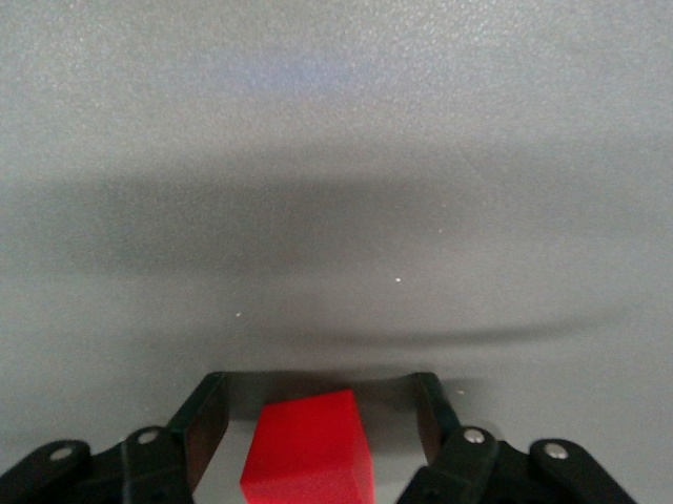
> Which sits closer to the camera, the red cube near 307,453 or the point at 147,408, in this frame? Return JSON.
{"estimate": "red cube near 307,453"}
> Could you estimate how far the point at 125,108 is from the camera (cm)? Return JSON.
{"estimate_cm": 11.6}
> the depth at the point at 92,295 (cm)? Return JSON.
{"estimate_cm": 13.3}
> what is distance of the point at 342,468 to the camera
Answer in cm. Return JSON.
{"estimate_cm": 11.2}
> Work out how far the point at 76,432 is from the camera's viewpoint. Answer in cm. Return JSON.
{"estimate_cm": 14.9}
